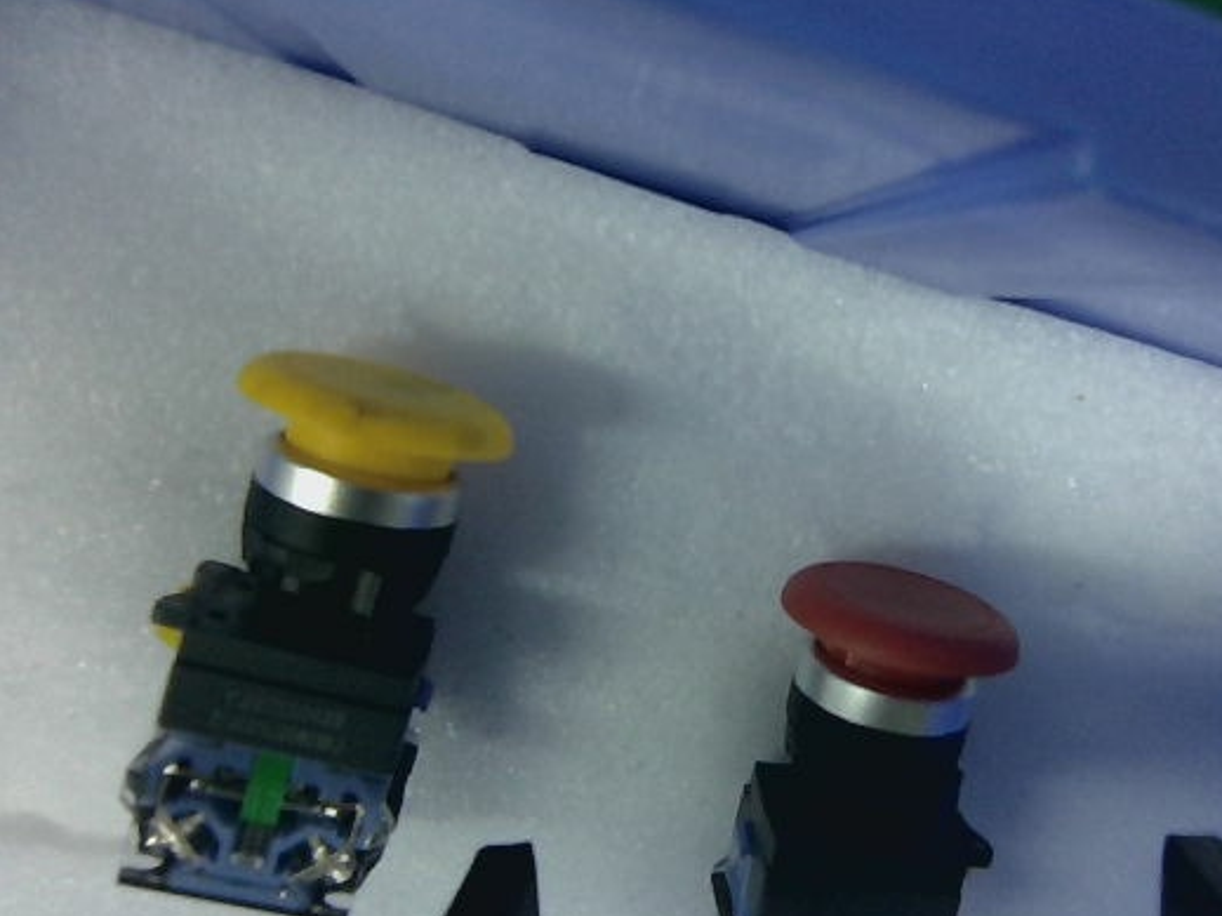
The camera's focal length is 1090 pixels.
Prompt: With image x growing to the right, if the target is the yellow-capped button at (366, 420) and the gripper is at the red-capped button at (900, 632), is the error (target x minus gripper x) positive or negative?
Response: negative

Prompt: Moving the red-capped button at (900, 632) away from the photo's centre by pulling: which side is the puller on, left or right?
Response: right

Prompt: A scanner reads this picture one horizontal line at a time, beginning with the bottom line. Which of the yellow-capped button at (366, 420) or the red-capped button at (900, 632) does it reach first?
Response: the red-capped button

